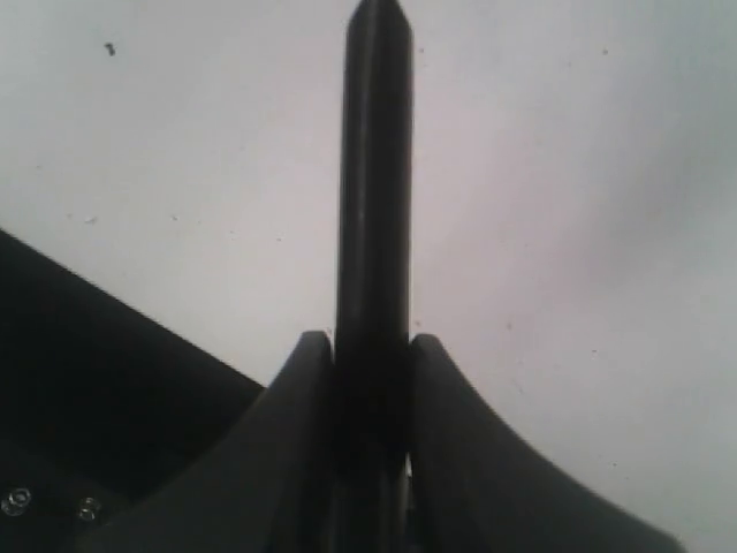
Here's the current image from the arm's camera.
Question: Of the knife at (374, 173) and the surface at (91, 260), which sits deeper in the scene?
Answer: The surface at (91, 260)

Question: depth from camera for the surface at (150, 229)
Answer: 18.4 centimeters

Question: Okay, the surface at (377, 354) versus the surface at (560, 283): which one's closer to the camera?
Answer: The surface at (377, 354)

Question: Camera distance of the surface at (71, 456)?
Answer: 20.0 centimeters

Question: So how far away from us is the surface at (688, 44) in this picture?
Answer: 15.8 centimeters

